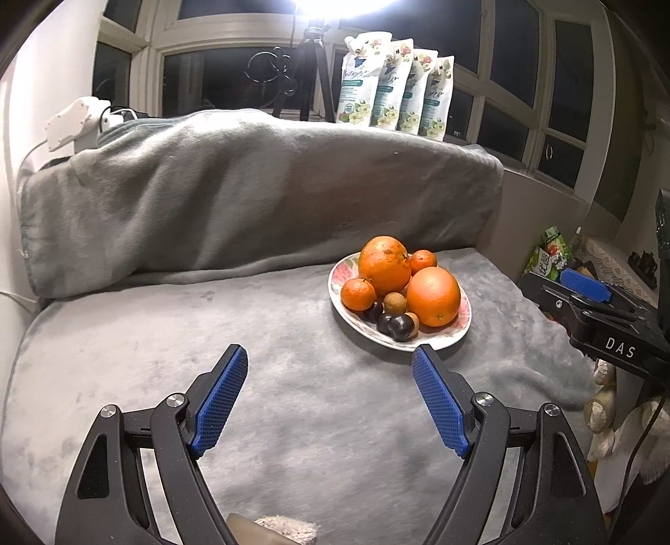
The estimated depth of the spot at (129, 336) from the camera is 22.5 centimetres.
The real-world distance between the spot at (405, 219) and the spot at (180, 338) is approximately 35.4 centimetres.
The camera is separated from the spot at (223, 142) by 24.3 centimetres.
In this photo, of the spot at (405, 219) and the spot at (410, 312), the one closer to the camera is the spot at (410, 312).
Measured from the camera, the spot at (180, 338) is 24.0 centimetres away.
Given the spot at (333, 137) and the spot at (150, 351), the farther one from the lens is the spot at (333, 137).
